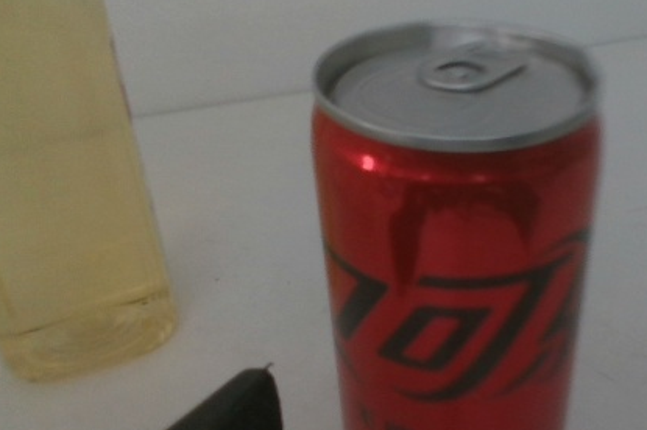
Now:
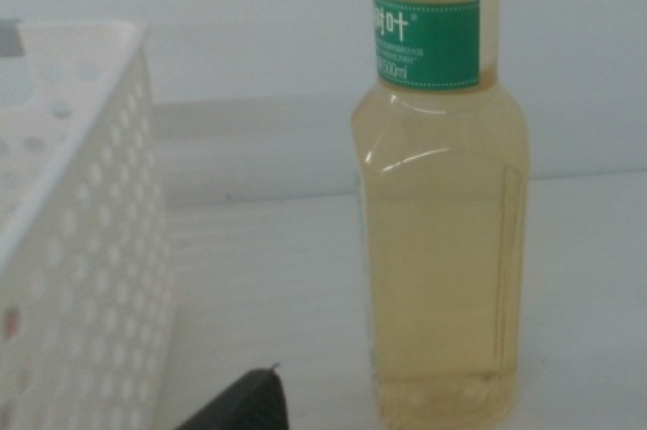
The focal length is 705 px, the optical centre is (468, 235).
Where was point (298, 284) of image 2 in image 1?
out of view
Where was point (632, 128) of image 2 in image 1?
[309, 31]
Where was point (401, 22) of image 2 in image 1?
out of view
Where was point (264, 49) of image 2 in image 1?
out of view
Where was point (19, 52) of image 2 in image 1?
out of view
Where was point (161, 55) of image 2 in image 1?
out of view
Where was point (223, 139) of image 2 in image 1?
out of view
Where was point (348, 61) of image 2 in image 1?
out of view
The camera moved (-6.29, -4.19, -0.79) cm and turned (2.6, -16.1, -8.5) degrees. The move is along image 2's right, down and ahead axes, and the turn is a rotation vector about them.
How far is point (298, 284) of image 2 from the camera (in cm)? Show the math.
Match in image 1: out of view, so can't triangulate
Estimated depth ≈ 38.5 cm
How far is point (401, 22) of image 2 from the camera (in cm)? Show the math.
Match in image 1: out of view, so can't triangulate
Estimated depth ≈ 20.1 cm
